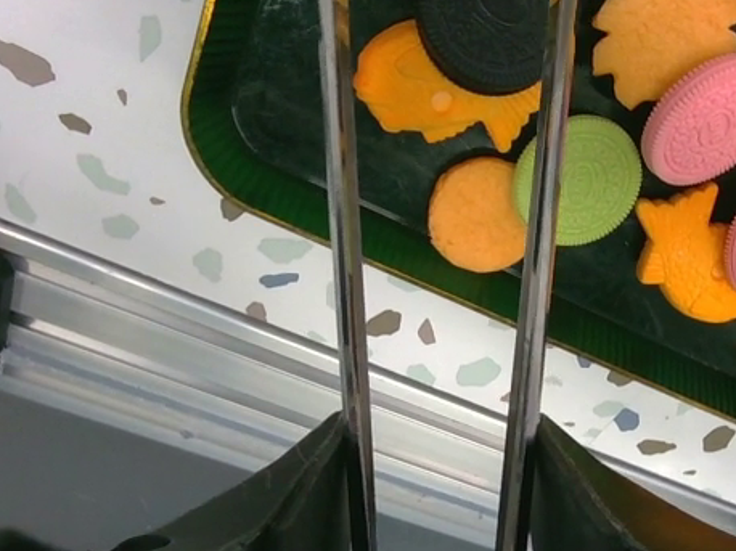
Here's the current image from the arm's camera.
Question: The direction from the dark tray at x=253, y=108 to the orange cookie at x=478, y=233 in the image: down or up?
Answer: down

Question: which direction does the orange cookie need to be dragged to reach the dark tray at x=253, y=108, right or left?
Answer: left

